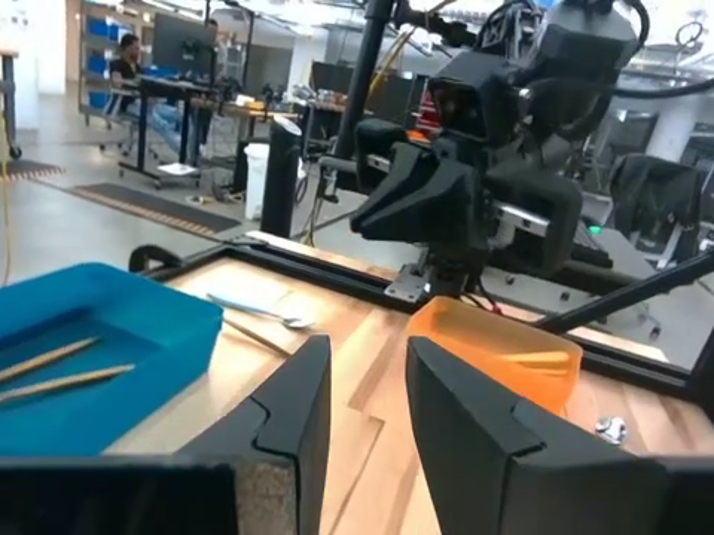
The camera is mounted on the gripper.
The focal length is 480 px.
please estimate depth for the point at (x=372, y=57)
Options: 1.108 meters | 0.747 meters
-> 1.108 meters
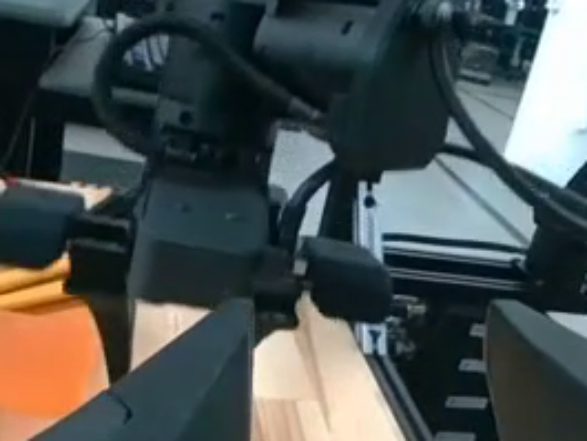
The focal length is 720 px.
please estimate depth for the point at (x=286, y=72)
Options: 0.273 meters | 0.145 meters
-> 0.273 meters
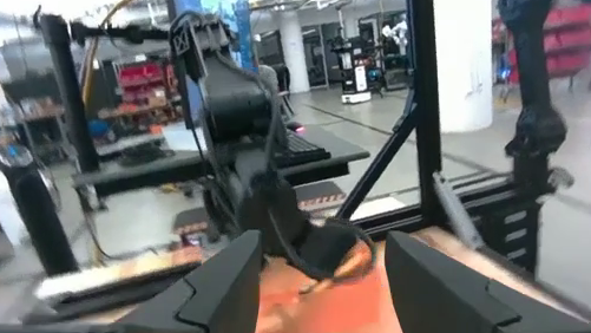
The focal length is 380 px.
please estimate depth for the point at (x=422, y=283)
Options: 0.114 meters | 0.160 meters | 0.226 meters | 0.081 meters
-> 0.081 meters
